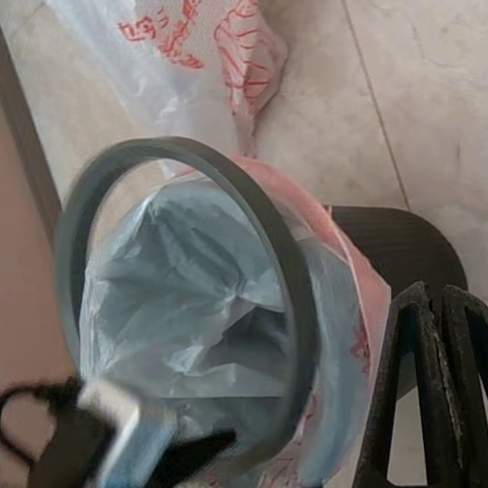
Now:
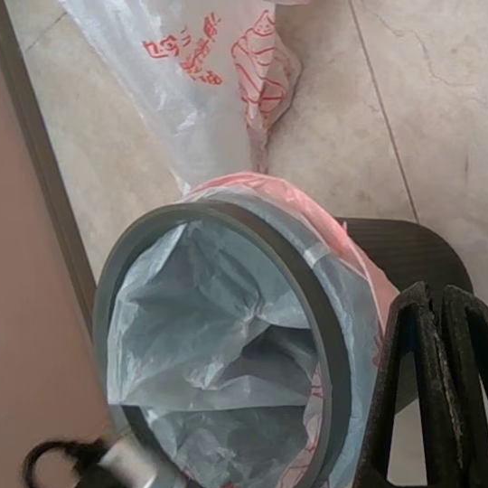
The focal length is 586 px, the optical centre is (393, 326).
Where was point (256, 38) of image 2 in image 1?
[238, 19]
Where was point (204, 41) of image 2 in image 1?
[184, 22]
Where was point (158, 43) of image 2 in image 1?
[134, 25]
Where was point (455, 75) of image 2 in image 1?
[445, 56]
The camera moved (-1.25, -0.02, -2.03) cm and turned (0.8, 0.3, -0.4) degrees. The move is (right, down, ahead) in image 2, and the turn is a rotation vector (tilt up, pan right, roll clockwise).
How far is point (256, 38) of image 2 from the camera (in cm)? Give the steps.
In image 1: (238, 19)
Lens distortion: small
Without the rotation = (238, 19) rotated by (-0.8, -0.3, 0.4) degrees = (238, 28)
Parallax in x = 238 - 256 = -18 px
Pixels from centre = 238 - 393 = -155 px
Depth = (focal length * move right - pixels from centre * move ahead) / parallax = (586 * (-1.25) - (-155) * (-2.03)) / (-18) = (-732.5 - 314.65) / (-18) = -1047.15 / (-18) = 58.2 cm
